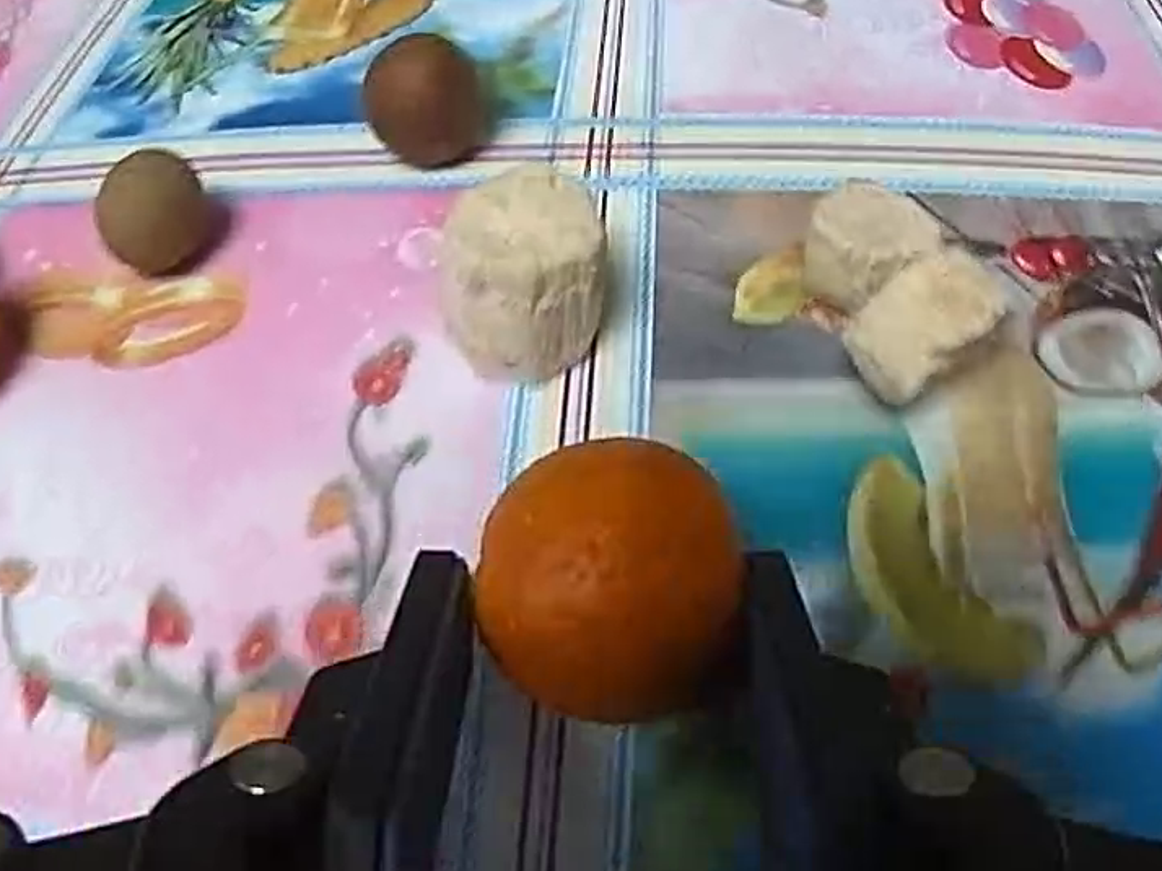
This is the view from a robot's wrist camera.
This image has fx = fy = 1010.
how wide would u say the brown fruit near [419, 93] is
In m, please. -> About 0.022 m.
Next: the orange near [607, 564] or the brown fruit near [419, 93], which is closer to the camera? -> The orange.
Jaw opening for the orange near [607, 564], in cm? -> About 2.9 cm.
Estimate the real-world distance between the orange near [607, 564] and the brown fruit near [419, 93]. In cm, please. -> About 10.6 cm.
